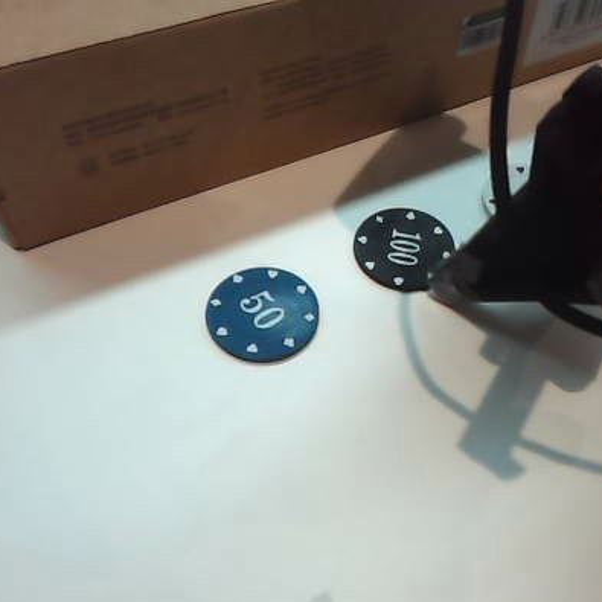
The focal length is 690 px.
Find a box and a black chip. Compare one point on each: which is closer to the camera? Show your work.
Box: pixel (90, 113), depth ~ 22.3 cm
Black chip: pixel (401, 243), depth ~ 26.4 cm
Compare the depths: 22.3 < 26.4
Closer to the camera: box
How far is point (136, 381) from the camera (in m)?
0.225
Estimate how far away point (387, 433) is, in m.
0.224
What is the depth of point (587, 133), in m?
0.172
